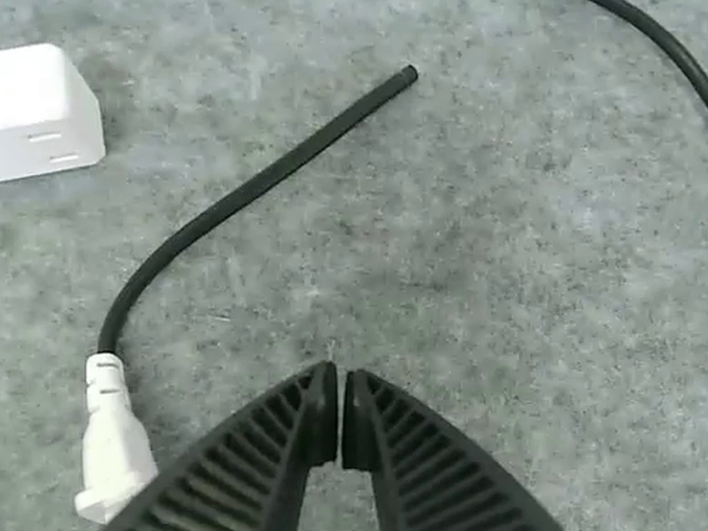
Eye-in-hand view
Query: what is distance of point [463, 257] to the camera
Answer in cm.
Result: ~18.3 centimetres.
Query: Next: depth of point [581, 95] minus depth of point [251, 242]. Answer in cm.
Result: ~2.9 centimetres.
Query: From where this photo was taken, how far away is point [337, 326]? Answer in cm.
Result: ~17.2 centimetres.
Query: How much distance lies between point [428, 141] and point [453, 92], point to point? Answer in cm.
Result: ~2.1 centimetres.
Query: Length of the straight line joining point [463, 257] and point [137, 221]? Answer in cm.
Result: ~9.1 centimetres.
